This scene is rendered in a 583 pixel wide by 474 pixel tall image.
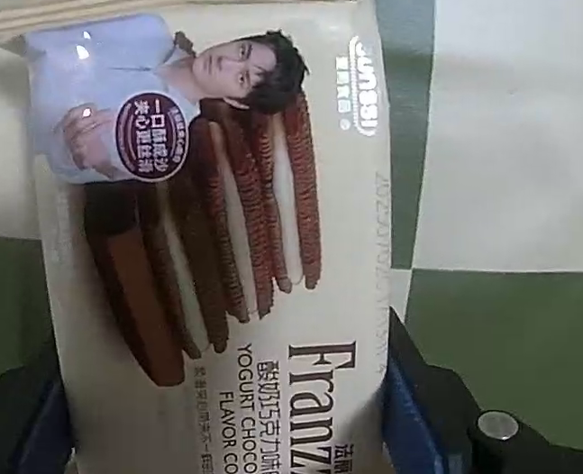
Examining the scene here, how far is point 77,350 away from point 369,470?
0.186 ft

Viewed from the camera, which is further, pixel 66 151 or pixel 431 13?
pixel 431 13

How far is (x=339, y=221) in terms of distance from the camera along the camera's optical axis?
0.286 feet

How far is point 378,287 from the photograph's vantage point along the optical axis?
0.298 feet

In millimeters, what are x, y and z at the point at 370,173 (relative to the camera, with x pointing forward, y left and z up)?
(87, -13, 10)

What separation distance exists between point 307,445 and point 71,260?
0.051m

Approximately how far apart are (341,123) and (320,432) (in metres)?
0.052

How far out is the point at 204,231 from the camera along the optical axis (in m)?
0.083

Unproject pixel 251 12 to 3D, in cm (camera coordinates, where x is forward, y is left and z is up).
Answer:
(8.0, 0.6, 3.5)

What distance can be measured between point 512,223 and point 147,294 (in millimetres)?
77

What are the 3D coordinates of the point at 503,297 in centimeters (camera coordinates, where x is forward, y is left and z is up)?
(11.9, -4.8, -1.5)

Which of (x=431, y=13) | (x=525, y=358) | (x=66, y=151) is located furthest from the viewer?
(x=525, y=358)

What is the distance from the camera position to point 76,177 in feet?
0.260

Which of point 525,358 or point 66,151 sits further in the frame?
point 525,358

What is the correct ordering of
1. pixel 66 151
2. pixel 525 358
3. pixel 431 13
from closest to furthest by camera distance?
pixel 66 151 → pixel 431 13 → pixel 525 358

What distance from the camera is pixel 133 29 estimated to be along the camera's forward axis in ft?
0.255

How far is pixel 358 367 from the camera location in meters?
0.092

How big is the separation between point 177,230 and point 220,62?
2.6 centimetres

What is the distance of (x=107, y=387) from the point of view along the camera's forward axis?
0.283 ft

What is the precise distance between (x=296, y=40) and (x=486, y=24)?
0.046 meters

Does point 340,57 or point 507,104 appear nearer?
point 340,57

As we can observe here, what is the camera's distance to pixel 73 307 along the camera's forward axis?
84 millimetres

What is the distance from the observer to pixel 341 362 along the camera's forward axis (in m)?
0.092
